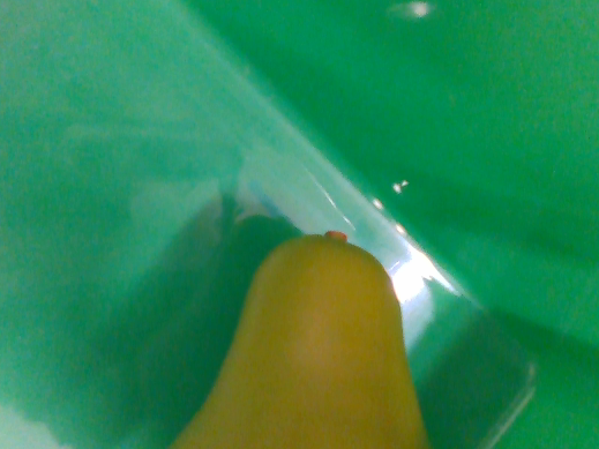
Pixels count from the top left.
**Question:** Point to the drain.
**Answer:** I can't spot any drain.

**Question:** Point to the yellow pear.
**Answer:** (314, 388)

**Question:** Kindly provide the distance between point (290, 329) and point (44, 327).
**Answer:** Looks like 60 millimetres.

